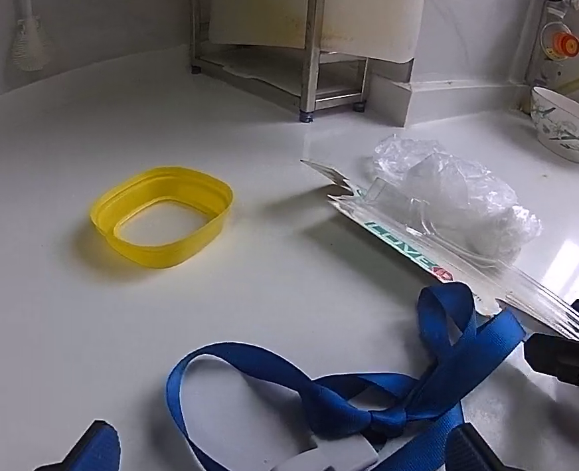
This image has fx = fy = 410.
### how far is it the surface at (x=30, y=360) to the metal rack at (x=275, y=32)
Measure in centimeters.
33 cm

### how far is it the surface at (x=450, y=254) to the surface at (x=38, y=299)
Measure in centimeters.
22 cm

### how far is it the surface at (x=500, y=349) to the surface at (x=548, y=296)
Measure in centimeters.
9 cm

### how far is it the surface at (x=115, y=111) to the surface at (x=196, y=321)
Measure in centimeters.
30 cm

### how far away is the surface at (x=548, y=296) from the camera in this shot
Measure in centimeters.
20 cm

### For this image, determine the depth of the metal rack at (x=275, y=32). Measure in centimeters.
35 cm

